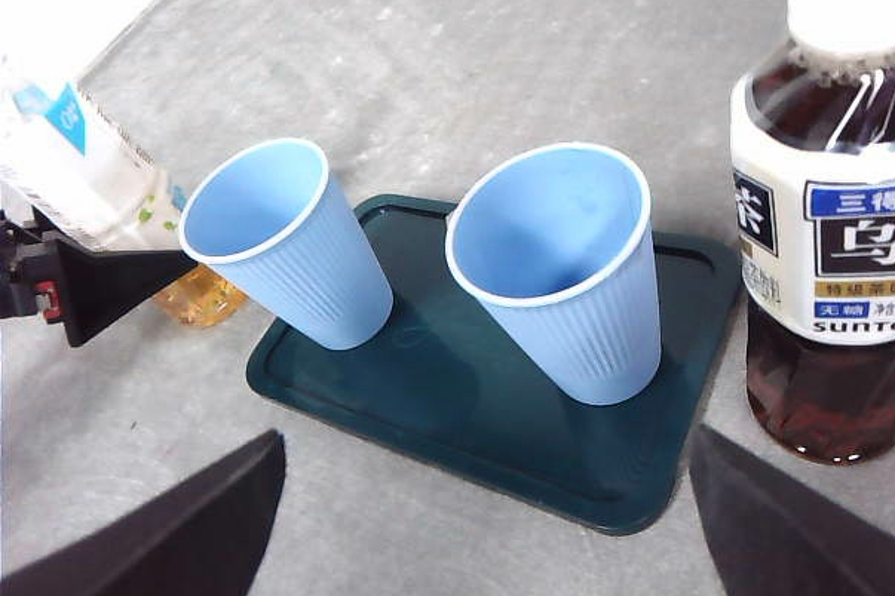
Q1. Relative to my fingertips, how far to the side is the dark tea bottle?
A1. 8.1 cm right

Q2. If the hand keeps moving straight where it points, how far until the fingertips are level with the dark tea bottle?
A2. 5.4 cm

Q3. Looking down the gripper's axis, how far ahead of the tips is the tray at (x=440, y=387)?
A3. 21.3 cm

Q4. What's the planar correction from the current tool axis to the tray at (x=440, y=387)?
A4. 2.6 cm left / 10.9 cm down

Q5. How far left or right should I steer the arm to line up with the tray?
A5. 2.6 cm left

